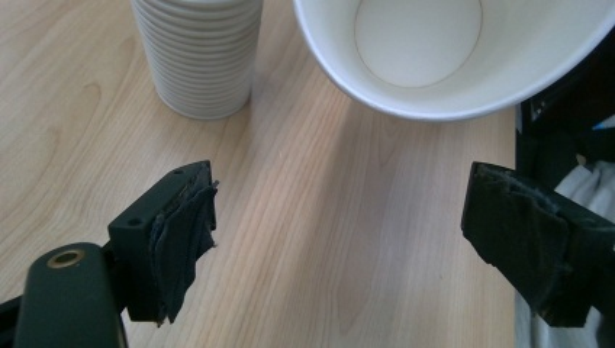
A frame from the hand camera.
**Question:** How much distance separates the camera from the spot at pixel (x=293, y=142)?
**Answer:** 245mm

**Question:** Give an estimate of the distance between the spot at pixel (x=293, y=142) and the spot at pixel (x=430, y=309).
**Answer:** 155mm

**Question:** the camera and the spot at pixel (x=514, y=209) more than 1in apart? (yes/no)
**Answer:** Yes

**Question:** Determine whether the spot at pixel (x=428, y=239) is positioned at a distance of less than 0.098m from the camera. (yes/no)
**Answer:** No

